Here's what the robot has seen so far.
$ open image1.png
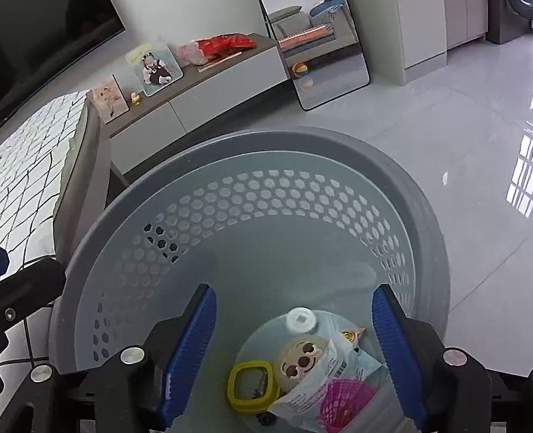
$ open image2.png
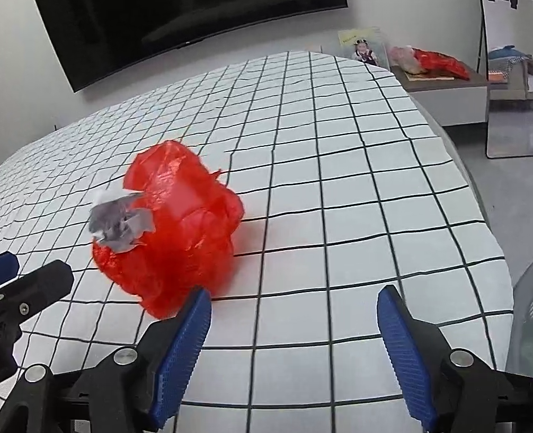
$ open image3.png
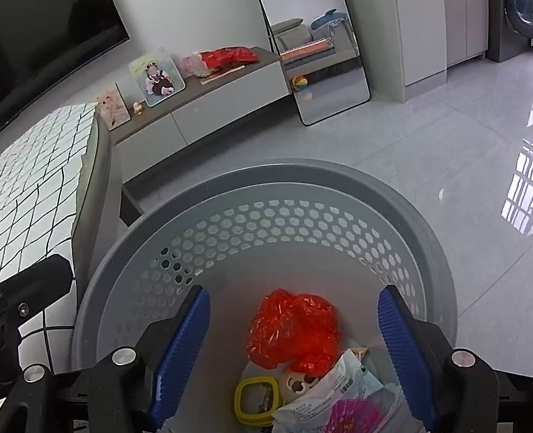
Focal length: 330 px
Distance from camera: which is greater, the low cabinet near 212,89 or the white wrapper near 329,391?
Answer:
the low cabinet
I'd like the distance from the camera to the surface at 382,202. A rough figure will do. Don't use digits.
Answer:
two hundred fifteen millimetres
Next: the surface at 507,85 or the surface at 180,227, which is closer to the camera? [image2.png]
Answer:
the surface at 180,227
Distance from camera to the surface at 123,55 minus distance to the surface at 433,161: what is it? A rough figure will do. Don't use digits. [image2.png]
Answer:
one thousand forty-two millimetres
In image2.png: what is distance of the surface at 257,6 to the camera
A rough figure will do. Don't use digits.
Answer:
one thousand one hundred sixty-three millimetres
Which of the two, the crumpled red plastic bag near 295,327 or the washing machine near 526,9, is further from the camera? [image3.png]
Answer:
the washing machine
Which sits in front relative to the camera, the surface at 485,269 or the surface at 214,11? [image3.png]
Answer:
the surface at 485,269
